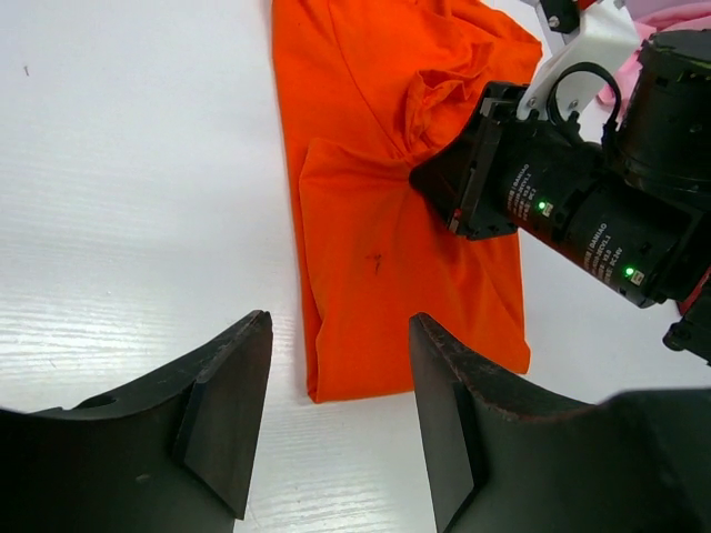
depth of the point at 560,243 About 24.2 cm
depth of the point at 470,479 About 7.1 cm
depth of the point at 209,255 About 28.9 cm
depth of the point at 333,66 About 36.1 cm
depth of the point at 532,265 About 41.3 cm
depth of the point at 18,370 About 23.1 cm
